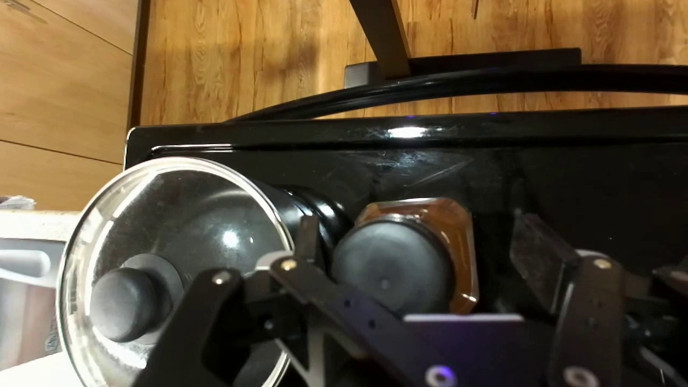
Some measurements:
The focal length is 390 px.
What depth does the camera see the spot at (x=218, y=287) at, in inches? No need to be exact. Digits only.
4
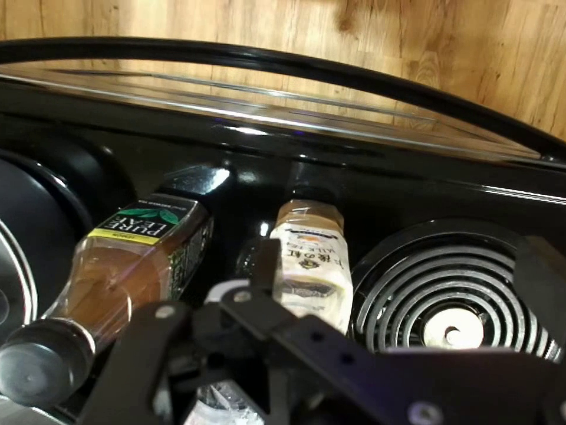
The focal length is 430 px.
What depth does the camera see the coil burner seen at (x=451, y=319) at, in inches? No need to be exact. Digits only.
17
